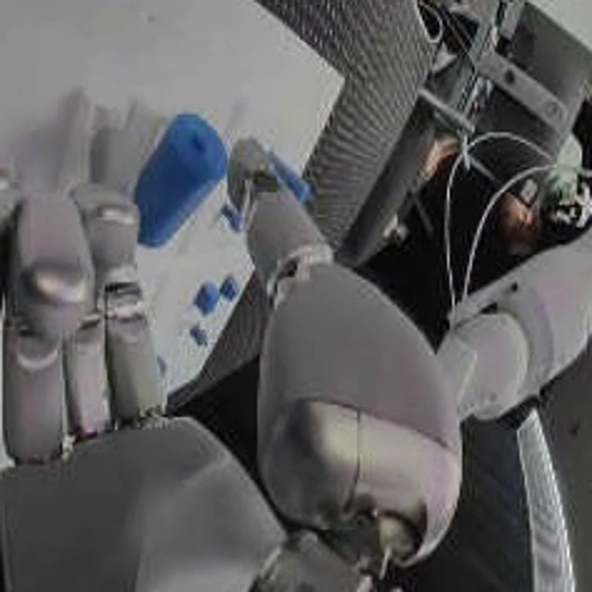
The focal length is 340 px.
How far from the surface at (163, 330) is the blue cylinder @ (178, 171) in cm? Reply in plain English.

The vector from the blue cylinder @ (178, 171) to the surface at (163, 330) has a length of 19.2 cm.

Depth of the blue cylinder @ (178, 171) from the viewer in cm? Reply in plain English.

In this image, the depth of the blue cylinder @ (178, 171) is roughly 14.6 cm.

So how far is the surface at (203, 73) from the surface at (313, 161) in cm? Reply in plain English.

The distance separating the surface at (203, 73) and the surface at (313, 161) is roughly 22.1 cm.

